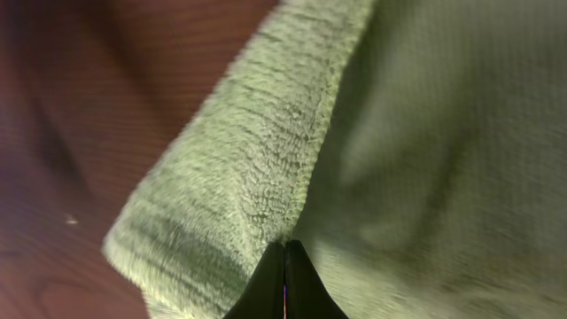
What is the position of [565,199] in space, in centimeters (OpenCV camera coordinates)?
(7.4, 1.1, 7.4)

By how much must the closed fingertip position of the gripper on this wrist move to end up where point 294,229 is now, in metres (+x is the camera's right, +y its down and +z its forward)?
(0.006, -0.007, 0.018)

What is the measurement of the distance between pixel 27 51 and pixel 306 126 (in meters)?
0.19

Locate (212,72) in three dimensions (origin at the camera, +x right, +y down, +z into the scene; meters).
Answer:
(-0.028, -0.035, 0.116)

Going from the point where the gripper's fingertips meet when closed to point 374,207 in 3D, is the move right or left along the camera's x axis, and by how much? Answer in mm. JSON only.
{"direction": "right", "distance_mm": 32}

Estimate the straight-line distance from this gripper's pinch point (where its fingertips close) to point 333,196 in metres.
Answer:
0.03

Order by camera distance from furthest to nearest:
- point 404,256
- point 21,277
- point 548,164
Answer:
point 21,277
point 404,256
point 548,164

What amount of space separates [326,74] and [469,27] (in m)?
0.04

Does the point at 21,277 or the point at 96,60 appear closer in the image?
the point at 96,60

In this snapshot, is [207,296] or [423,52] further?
[207,296]

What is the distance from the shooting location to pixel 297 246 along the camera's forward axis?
87mm

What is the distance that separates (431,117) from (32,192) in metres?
0.26

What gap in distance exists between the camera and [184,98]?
0.13m

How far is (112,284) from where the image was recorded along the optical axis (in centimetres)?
18.3

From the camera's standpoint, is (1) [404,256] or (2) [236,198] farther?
(2) [236,198]

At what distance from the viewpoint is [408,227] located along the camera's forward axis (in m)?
0.09

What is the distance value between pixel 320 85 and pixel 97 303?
212 millimetres

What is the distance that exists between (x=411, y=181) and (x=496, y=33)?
0.149ft

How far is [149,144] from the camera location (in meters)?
0.14

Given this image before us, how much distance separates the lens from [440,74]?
0.08 meters

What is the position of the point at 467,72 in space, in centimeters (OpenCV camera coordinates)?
(5.1, -2.4, 7.8)

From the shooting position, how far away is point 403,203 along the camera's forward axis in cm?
9.2

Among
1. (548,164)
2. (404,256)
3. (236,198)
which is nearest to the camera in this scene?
(548,164)

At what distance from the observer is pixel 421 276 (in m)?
0.09

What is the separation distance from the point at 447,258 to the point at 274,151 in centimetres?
6.7

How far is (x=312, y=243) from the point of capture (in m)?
0.11

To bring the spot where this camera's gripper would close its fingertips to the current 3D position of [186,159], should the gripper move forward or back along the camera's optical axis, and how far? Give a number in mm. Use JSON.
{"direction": "forward", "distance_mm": 35}
